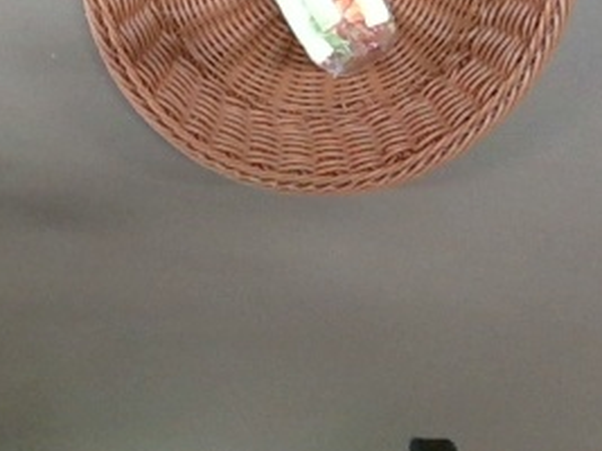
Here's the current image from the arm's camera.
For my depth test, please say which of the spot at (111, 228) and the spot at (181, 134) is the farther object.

the spot at (111, 228)

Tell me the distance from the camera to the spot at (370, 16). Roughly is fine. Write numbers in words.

forty-five centimetres

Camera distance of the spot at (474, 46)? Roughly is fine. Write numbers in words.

fifty-seven centimetres

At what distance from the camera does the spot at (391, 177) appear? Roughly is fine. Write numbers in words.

fifty-seven centimetres

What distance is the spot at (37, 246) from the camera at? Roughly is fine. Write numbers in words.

sixty-three centimetres

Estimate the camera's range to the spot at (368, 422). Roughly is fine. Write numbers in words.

seventy-one centimetres

